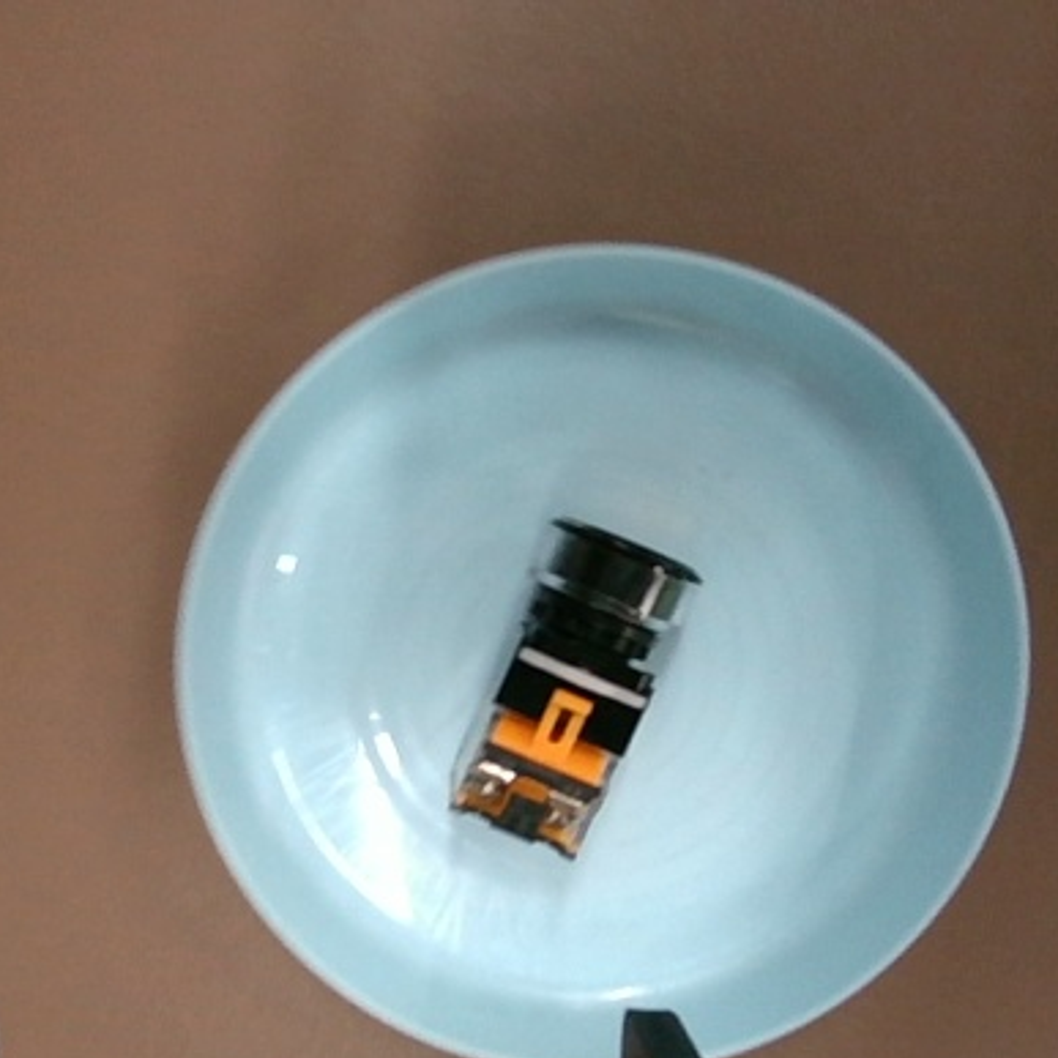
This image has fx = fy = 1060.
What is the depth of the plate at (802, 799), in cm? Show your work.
Actual span ≈ 18.5 cm
Edge pixels: (179, 661), (1026, 661)
Span in the image = 1026 - 179 = 847 px
Distance from the camera = focal length * actual span / span in the image = 1060 * 18.5 / 847 = 23.2 cm
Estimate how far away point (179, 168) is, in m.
0.245
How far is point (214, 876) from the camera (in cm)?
26.9
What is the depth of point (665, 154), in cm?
23.6
